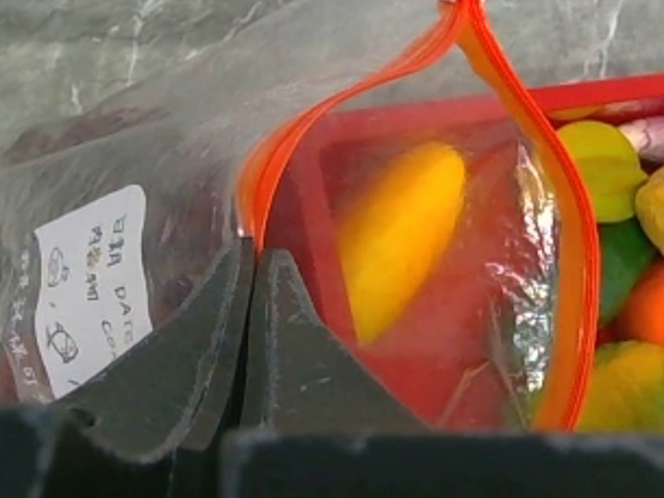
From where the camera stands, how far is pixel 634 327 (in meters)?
0.516

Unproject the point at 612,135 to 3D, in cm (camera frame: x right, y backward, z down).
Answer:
(16.7, -51.0, -6.8)

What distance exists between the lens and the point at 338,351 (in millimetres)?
99

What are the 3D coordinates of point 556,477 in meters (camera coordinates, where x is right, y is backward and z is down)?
(0.008, -0.033, 0.009)

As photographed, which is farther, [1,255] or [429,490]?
[1,255]

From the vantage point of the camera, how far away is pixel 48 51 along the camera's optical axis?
1.280ft

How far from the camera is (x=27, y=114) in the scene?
15.04 inches

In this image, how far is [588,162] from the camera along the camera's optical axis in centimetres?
49.6

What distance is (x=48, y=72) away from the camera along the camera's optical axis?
38.9cm

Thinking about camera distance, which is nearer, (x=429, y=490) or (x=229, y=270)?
(x=429, y=490)

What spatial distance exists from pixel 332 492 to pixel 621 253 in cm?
50.4

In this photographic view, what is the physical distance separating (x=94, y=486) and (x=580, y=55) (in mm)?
579

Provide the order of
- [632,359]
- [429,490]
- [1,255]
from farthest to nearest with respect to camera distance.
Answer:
[632,359] → [1,255] → [429,490]

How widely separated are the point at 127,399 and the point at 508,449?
55mm

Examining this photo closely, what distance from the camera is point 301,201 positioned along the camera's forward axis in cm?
36.2

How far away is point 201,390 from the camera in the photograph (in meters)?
0.085
